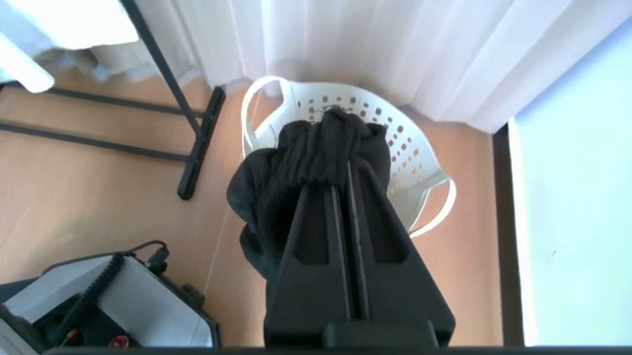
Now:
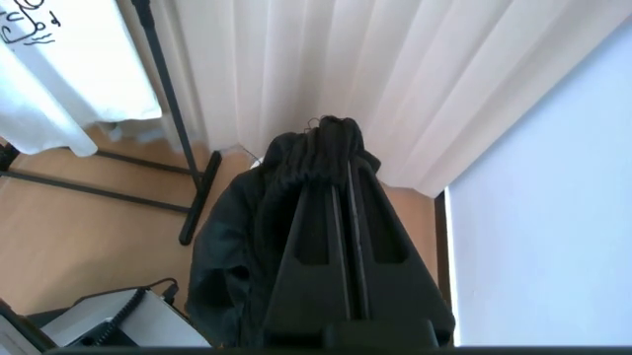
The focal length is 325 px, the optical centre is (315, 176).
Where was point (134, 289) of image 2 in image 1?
[111, 255]
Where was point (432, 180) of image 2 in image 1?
[491, 110]
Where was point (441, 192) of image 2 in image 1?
[503, 126]
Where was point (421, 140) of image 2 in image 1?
[482, 50]
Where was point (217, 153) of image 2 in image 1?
[219, 89]
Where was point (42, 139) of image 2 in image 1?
out of view
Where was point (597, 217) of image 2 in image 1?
out of view
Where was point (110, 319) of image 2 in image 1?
[82, 292]
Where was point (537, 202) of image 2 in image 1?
out of view
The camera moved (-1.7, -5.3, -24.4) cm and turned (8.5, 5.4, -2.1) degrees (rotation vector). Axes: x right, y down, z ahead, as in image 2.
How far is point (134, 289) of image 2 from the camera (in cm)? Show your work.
Same point in image 1: (111, 255)
Lens distortion: small
Without the rotation = (111, 255) rotated by (-8.5, -5.4, 2.1) degrees = (49, 307)
Parallax in x = 49 - 134 = -85 px
Pixels from centre = 49 - 315 = -266 px
Depth = (focal length * move right - pixels from centre * move ahead) / parallax = (325 * (-1.7) - (-266) * (-24.4)) / (-85) = (-552.5 - 6490.4) / (-85) = -7042.9 / (-85) = 82.9 cm
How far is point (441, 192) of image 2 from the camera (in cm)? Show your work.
Same point in image 1: (503, 126)
Lens distortion: small
Without the rotation = (503, 126) rotated by (-8.5, -5.4, 2.1) degrees = (463, 182)
Parallax in x = 463 - 441 = 22 px
Pixels from centre = 463 - 315 = 148 px
Depth = (focal length * move right - pixels from centre * move ahead) / parallax = (325 * (-1.7) - 148 * (-24.4)) / 22 = (-552.5 - (-3611.2)) / 22 = 3058.7 / 22 = 139.0 cm
